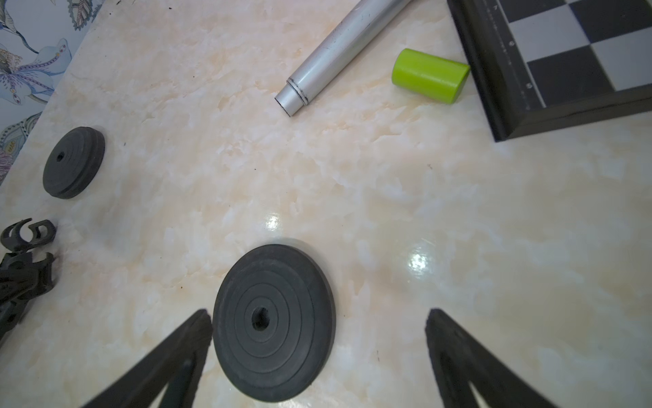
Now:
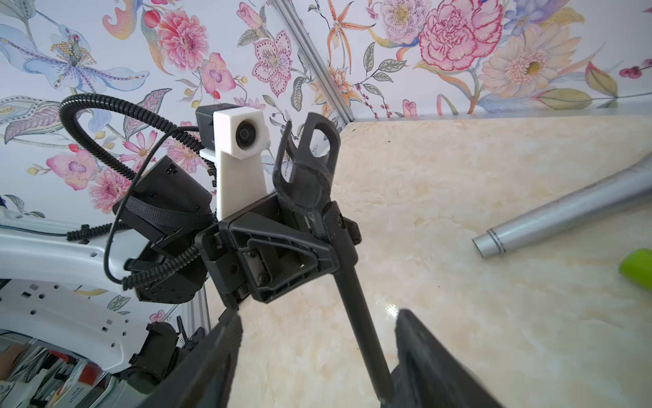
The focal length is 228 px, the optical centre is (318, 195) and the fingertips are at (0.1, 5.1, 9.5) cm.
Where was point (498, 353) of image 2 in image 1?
[316, 208]
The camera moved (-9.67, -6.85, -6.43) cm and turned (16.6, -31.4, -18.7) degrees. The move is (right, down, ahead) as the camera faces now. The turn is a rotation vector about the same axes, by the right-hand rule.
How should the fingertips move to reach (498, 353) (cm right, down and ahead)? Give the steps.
Match in image 1: (316, 208)
Lens distortion: small
With the camera's turn undone = (316, 208) rotated by (-16.6, 31.4, 18.7) degrees = (439, 308)
Shift in x = 439 - 498 = -59 px
Pixels from centre = 439 - 318 = 121 px
Depth = (focal length * move right - pixels from centre * move ahead) / shift = (228 * (-9.67) - 121 * (-6.43)) / (-59) = (-2204.76 - (-778.03)) / (-59) = -1426.73 / (-59) = 24.2 cm
Right of the camera ~ 19.1 cm
Down from the camera ~ 15.6 cm
Offset = (right, down, depth) - fingertips = (19.1, 15.6, 24.2) - (0.1, 5.1, 9.5) = (19.0, 10.5, 14.7) cm
Is that point where the fingertips would close? no
